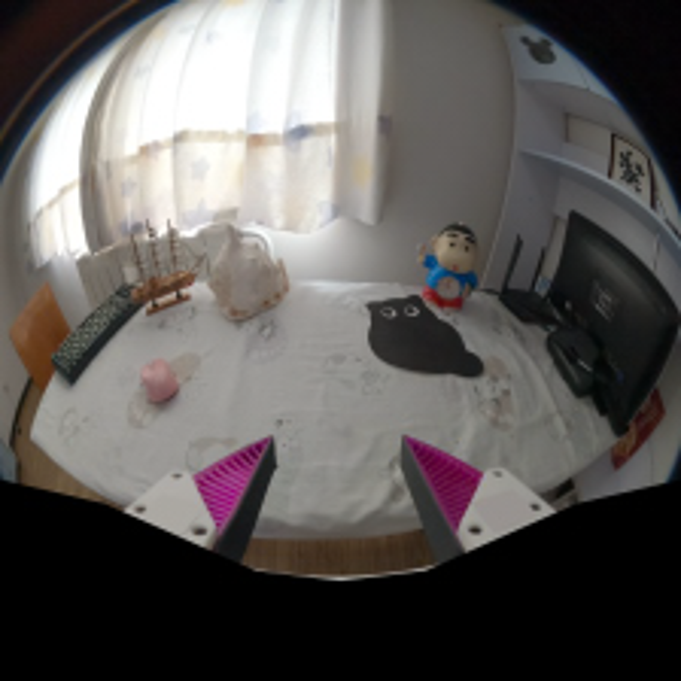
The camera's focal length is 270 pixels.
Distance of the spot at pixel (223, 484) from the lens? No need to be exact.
around 9cm

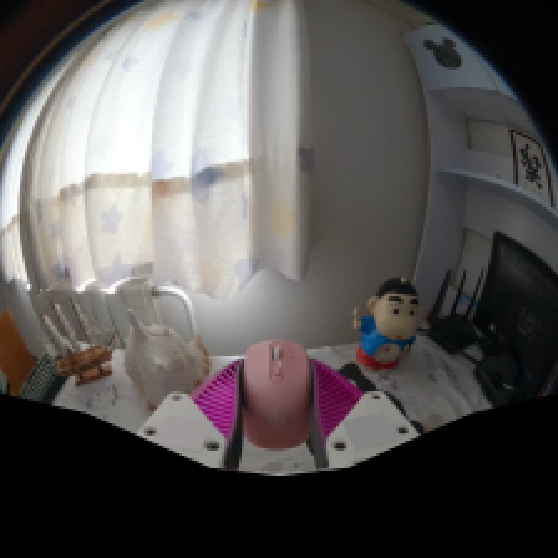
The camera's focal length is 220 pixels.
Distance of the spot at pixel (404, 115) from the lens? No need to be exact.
around 48cm

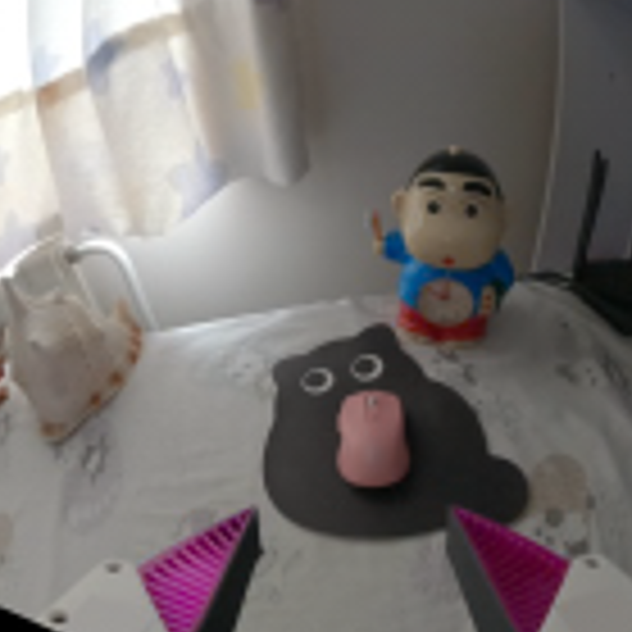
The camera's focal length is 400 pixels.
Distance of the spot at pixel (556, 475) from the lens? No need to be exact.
around 30cm

